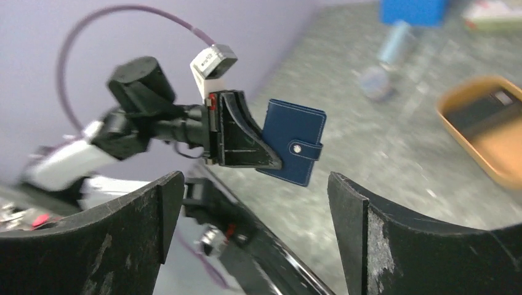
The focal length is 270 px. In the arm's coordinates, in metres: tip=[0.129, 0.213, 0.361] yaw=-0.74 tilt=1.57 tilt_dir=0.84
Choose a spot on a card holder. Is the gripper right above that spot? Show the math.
Card holder: pixel (294, 121)
Going straight down, the gripper lands at: (408, 292)
Error right in the image: about -0.034 m
Error up in the image: about 0.163 m
Image right, in the arm's axes = (cos(yaw), sin(yaw)) = (cos(-0.74), sin(-0.74)) = (0.738, -0.674)
Image up, in the arm's axes = (-sin(yaw), cos(yaw)) = (0.674, 0.738)
Move = error right * image right + error up * image up = -0.034 * (0.738, -0.674) + 0.163 * (0.674, 0.738) = (0.085, 0.143) m
Target = tip + move = (0.129, 0.213) + (0.085, 0.143) = (0.214, 0.356) m
Distance to move = sqrt(0.085^2 + 0.143^2) = 0.166 m
Lined up (within 0.02 m)? 0.166 >= 0.02, so no
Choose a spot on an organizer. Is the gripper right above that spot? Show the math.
Organizer: pixel (493, 147)
Going straight down, the gripper lands at: (408, 292)
Error right in the image: about 0.182 m
Error up in the image: about 0.179 m
Image right, in the arm's axes = (cos(yaw), sin(yaw)) = (cos(-0.74), sin(-0.74)) = (0.738, -0.674)
Image up, in the arm's axes = (-sin(yaw), cos(yaw)) = (0.674, 0.738)
Move = error right * image right + error up * image up = 0.182 * (0.738, -0.674) + 0.179 * (0.674, 0.738) = (0.255, 0.009) m
Target = tip + move = (0.129, 0.213) + (0.255, 0.009) = (0.384, 0.222) m
Distance to move = sqrt(0.255^2 + 0.009^2) = 0.255 m
Lined up (within 0.02 m)? 0.255 >= 0.02, so no
